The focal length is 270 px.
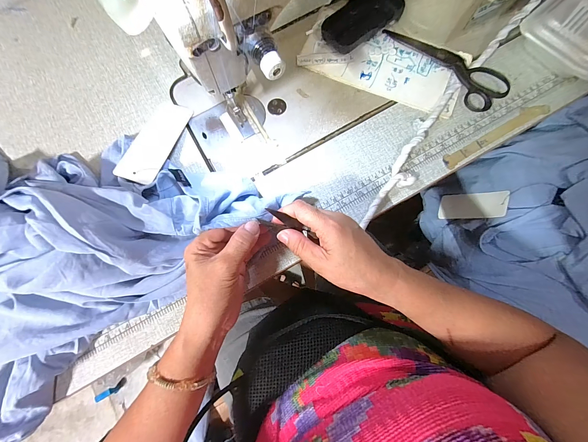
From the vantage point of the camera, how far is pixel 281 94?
358mm

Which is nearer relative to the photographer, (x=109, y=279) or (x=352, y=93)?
(x=109, y=279)

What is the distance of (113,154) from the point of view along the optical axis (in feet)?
1.091

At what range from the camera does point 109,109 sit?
14.25 inches

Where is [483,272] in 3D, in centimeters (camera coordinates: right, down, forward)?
(33.7, 9.2, 47.9)

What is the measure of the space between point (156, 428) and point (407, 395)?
215 mm

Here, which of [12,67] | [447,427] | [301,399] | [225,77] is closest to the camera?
[447,427]

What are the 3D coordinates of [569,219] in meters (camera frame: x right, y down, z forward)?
(0.395, -0.002, 0.386)

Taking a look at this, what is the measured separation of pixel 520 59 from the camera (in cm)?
36.2

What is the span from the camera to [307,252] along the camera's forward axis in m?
0.260

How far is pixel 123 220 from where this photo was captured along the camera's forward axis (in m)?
0.278

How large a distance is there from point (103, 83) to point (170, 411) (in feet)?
1.342

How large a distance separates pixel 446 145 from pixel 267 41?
247mm

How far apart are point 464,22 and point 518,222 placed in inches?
12.04

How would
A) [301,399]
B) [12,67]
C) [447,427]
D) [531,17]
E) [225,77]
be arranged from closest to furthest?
[447,427]
[225,77]
[301,399]
[531,17]
[12,67]

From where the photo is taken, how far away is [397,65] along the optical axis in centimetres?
36.2

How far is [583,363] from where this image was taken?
0.782 ft

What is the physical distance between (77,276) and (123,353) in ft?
0.335

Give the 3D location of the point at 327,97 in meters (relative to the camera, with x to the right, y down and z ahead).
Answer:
(0.045, -0.163, 0.356)

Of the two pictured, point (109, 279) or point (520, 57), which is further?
point (520, 57)

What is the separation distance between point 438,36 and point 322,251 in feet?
1.093

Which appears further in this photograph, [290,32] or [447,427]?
[290,32]

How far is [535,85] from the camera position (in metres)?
0.349
